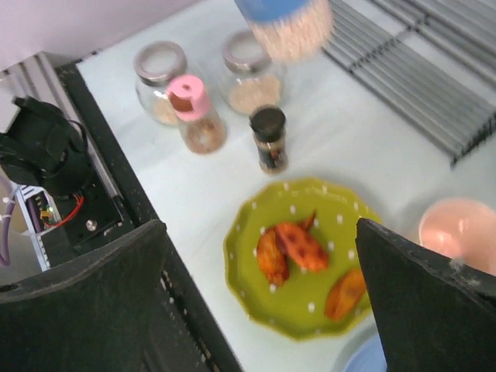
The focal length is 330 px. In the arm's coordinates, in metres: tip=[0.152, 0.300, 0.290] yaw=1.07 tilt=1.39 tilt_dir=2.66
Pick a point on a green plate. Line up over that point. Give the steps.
Green plate: pixel (287, 308)
Spot straight below the gripper: (286, 313)
Offset right in the image ≈ 0.001 m
Offset up in the image ≈ 0.006 m
Image right, in the arm's axes = (cos(yaw), sin(yaw)) = (cos(1.07), sin(1.07)) = (0.480, 0.877)
Image up, in the arm's axes = (-sin(yaw), cos(yaw)) = (-0.877, 0.480)
Move = offset right × image right + offset up × image up = 0.001 × (0.480, 0.877) + 0.006 × (-0.877, 0.480) = (-0.005, 0.004) m
Target = tip + move = (0.152, 0.300) + (-0.005, 0.004) = (0.147, 0.304) m
Distance to move = √((-0.005)² + 0.004²) = 0.006 m
Lined up before moving (within 0.02 m)? 0.006 < 0.02, so yes
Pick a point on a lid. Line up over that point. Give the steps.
Lid: pixel (159, 62)
Spot straight below the gripper: (286, 313)
Offset right in the image ≈ -0.152 m
Offset up in the image ≈ 0.300 m
Image right, in the arm's axes = (cos(yaw), sin(yaw)) = (cos(1.07), sin(1.07)) = (0.480, 0.877)
Image up, in the arm's axes = (-sin(yaw), cos(yaw)) = (-0.877, 0.480)
Move = offset right × image right + offset up × image up = -0.152 × (0.480, 0.877) + 0.300 × (-0.877, 0.480) = (-0.336, 0.011) m
Target = tip + move = (0.152, 0.300) + (-0.336, 0.011) = (-0.184, 0.311) m
Distance to move = √((-0.336)² + 0.011²) = 0.336 m
Lined up before moving (within 0.02 m)? 0.336 ≥ 0.02, so no
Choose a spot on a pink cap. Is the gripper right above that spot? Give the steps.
Pink cap: pixel (187, 91)
Spot straight below the gripper: (286, 313)
Offset right in the image ≈ -0.107 m
Offset up in the image ≈ 0.243 m
Image right, in the arm's axes = (cos(yaw), sin(yaw)) = (cos(1.07), sin(1.07)) = (0.480, 0.877)
Image up, in the arm's axes = (-sin(yaw), cos(yaw)) = (-0.877, 0.480)
Move = offset right × image right + offset up × image up = -0.107 × (0.480, 0.877) + 0.243 × (-0.877, 0.480) = (-0.264, 0.023) m
Target = tip + move = (0.152, 0.300) + (-0.264, 0.023) = (-0.112, 0.323) m
Distance to move = √((-0.264)² + 0.023²) = 0.265 m
Lined up (within 0.02 m)? 0.265 ≥ 0.02, so no
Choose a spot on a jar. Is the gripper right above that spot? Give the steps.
Jar: pixel (202, 129)
Spot straight below the gripper: (286, 313)
Offset right in the image ≈ -0.102 m
Offset up in the image ≈ 0.227 m
Image right, in the arm's axes = (cos(yaw), sin(yaw)) = (cos(1.07), sin(1.07)) = (0.480, 0.877)
Image up, in the arm's axes = (-sin(yaw), cos(yaw)) = (-0.877, 0.480)
Move = offset right × image right + offset up × image up = -0.102 × (0.480, 0.877) + 0.227 × (-0.877, 0.480) = (-0.248, 0.020) m
Target = tip + move = (0.152, 0.300) + (-0.248, 0.020) = (-0.096, 0.320) m
Distance to move = √((-0.248)² + 0.020²) = 0.249 m
Lined up (within 0.02 m)? 0.249 ≥ 0.02, so no
